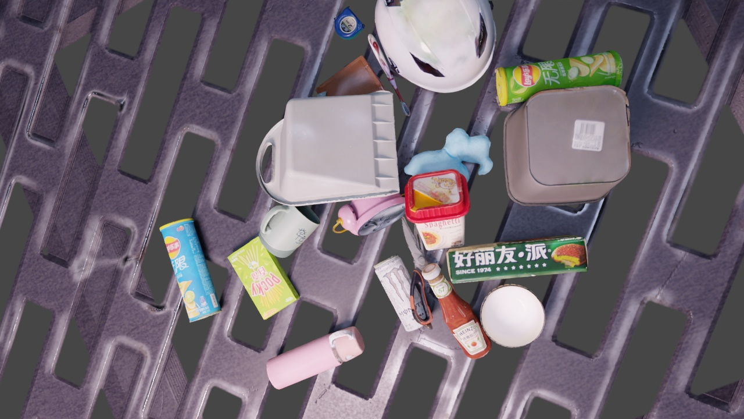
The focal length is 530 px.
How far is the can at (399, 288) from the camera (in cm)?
105.3
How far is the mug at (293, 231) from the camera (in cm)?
107.3
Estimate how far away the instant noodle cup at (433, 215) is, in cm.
99.9
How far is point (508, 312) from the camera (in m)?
0.978
